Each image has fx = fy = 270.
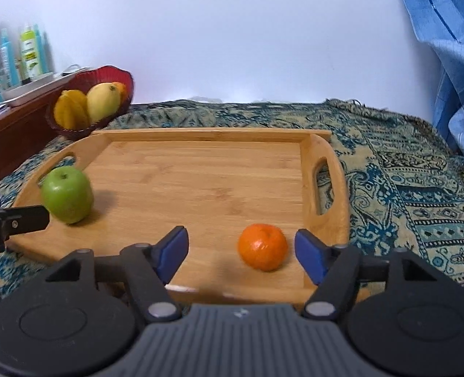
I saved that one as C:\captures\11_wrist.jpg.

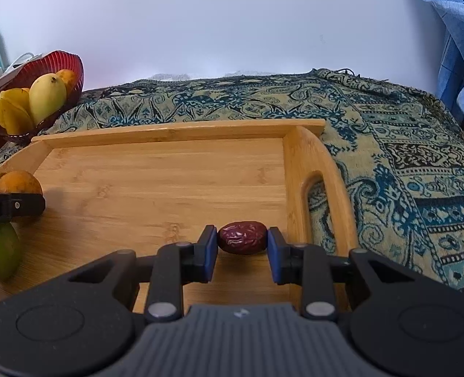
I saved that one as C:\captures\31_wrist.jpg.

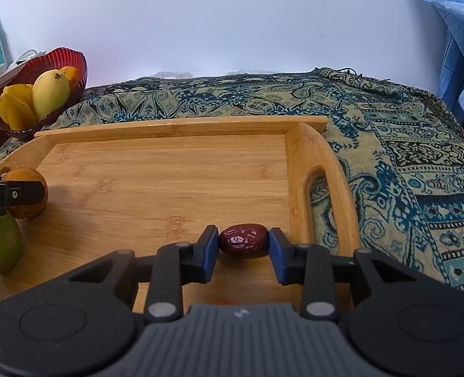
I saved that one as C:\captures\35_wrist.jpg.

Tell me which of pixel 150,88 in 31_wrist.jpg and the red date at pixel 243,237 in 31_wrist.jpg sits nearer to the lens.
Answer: red date at pixel 243,237 in 31_wrist.jpg
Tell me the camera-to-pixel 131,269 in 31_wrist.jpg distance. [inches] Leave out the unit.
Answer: 3.3
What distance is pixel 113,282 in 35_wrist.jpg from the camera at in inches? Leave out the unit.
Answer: 2.7
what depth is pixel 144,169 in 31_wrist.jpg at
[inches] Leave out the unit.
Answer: 10.1
